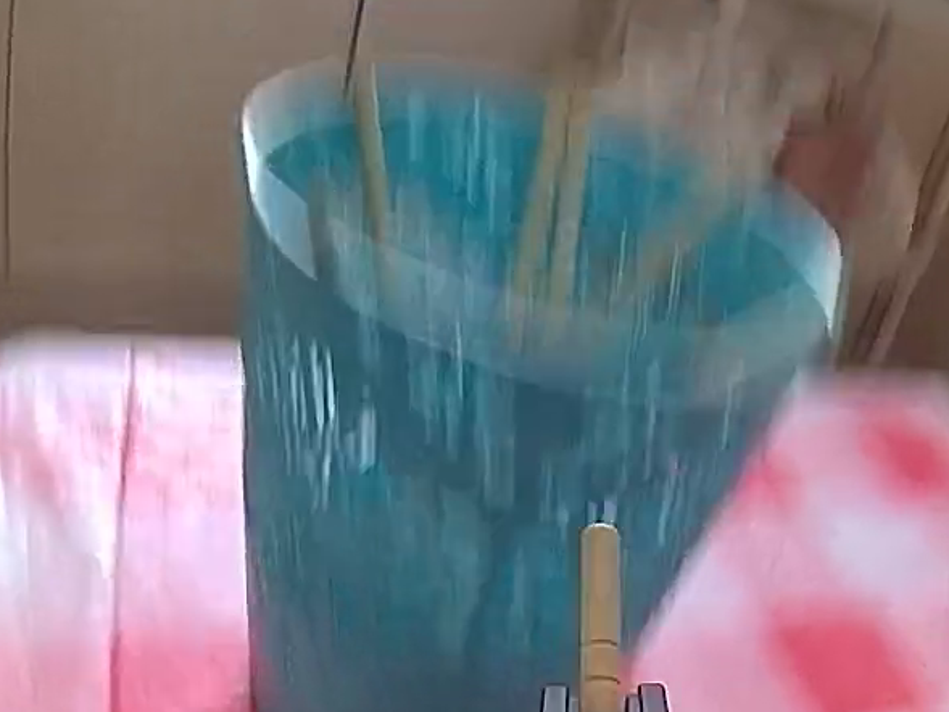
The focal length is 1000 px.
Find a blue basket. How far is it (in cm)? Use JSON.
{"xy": [434, 432], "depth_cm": 17.5}
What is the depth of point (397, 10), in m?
0.933
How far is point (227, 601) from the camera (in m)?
0.292
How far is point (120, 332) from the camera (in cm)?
109.1
